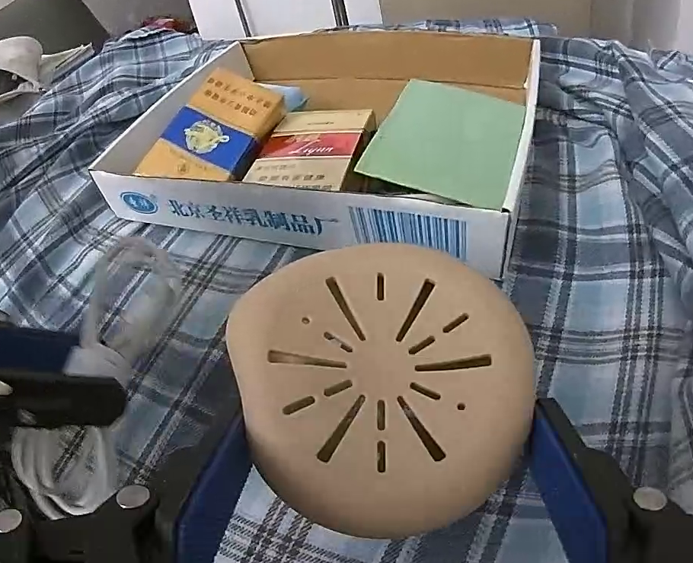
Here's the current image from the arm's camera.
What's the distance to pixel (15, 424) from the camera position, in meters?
About 0.113 meters
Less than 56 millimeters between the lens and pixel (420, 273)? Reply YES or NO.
NO
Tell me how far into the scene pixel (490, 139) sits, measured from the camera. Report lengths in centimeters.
About 22.3 centimeters
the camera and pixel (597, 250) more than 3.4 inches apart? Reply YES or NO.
YES
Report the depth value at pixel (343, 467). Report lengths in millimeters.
About 98 millimeters
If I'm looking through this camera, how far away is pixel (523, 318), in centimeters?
About 18.0 centimeters
